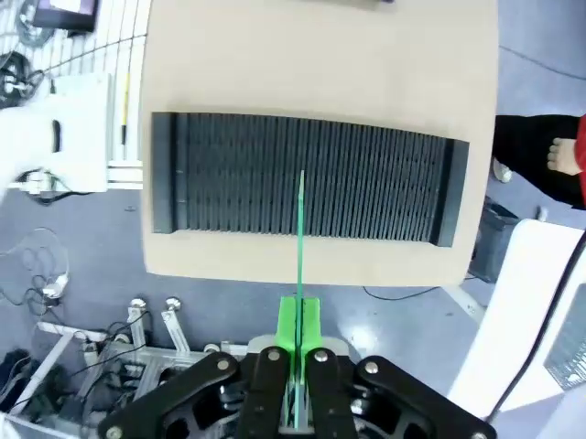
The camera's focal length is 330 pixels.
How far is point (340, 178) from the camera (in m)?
0.490
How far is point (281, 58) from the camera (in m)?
0.446
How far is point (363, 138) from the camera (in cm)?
46.9
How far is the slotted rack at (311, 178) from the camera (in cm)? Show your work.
Physical size ≈ 17.6 cm
Edge pixels: (305, 235), (311, 120)
Size in the image = √((311 - 305)² + (235 - 120)²) = 115 px
Depth = focal length × physical size / size in the image = 330 × 17.6 / 115 = 50.5 cm
